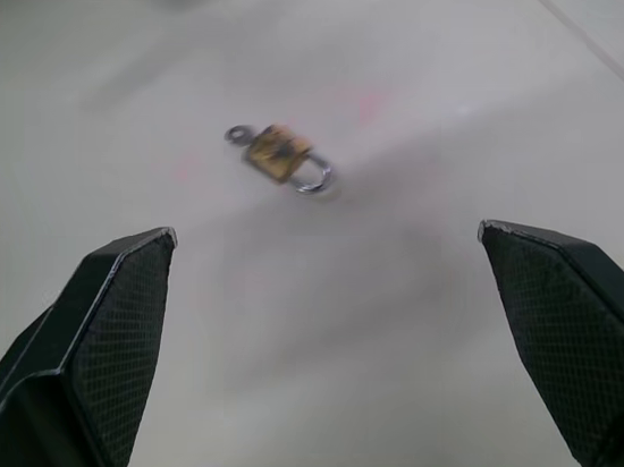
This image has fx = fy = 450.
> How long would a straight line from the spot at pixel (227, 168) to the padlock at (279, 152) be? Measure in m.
0.026 metres
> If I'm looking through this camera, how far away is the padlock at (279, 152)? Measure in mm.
215 millimetres
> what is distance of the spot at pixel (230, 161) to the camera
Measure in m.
0.213 metres
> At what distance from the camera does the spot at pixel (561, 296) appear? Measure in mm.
75 millimetres
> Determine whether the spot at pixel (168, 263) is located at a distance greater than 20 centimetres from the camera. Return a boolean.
false
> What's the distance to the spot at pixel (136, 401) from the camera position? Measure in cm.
7.5 centimetres
